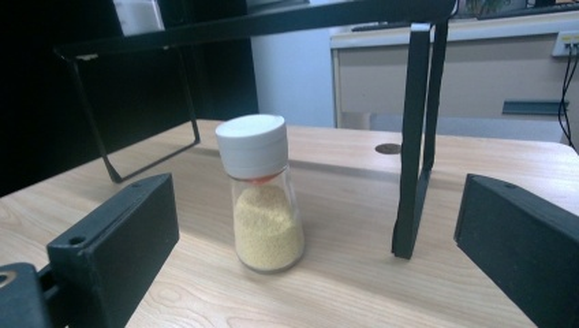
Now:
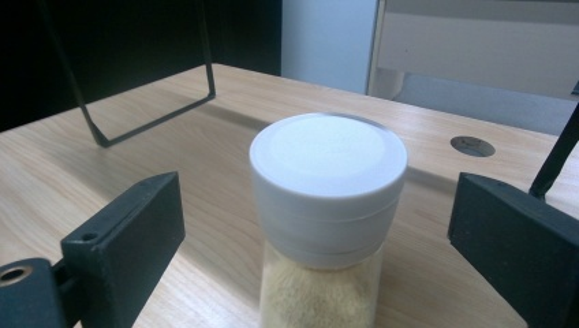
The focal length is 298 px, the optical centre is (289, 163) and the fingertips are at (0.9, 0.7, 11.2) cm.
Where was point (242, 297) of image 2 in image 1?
[225, 246]
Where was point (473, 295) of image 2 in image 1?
[373, 226]
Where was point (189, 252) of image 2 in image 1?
[188, 230]
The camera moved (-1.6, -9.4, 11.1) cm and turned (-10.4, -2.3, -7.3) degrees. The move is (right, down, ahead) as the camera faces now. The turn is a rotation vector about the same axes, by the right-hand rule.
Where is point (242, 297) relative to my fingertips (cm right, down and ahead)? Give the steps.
In image 1: (225, 246)
Lens distortion: small
Corrected for the turn = (225, 246) rotated by (10.4, 2.3, 7.3) degrees = (233, 182)
Parallax in y = 182 − 297 = -115 px
Pixels from centre = 182 − 163 = 19 px
Depth = (focal length × move down − pixels from centre × move ahead) ÷ parallax = (298 × (-9.4) − 19 × 11.1) ÷ (-115) = (-2801.2 − 210.9) ÷ (-115) = -3012.1 ÷ (-115) = 26.2 cm
Right of the camera = (x − centre x) × depth ÷ focal length = (242 − 289) × 26.2 ÷ 298 = -4.1 cm
Down from the camera = (y − centre y) × depth ÷ focal length = (297 − 163) × 26.2 ÷ 298 = 11.8 cm
Offset = (right, down, depth) − fingertips = (-4.1, 11.8, 26.2) − (0.9, 0.7, 11.2) = (-5.0, 11.1, 15.0) cm
Between the fingers? no
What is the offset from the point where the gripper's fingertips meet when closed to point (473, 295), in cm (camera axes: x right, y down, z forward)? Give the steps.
In image 1: (373, 226)
Lens distortion: small
Corrected for the turn = (373, 226) rotated by (10.4, 2.3, 7.3) degrees = (379, 182)
Parallax in y = 182 − 295 = -113 px
Pixels from centre = 182 − 163 = 19 px
Depth = (focal length × move down − pixels from centre × move ahead) ÷ parallax = (298 × (-9.4) − 19 × 11.1) ÷ (-113) = (-2801.2 − 210.9) ÷ (-113) = -3012.1 ÷ (-113) = 26.7 cm
Right of the camera ≈ 16.7 cm
Down from the camera ≈ 11.9 cm
Offset = (right, down, depth) − fingertips = (16.7, 11.9, 26.7) − (0.9, 0.7, 11.2) = (15.8, 11.2, 15.5) cm
Between the fingers? no
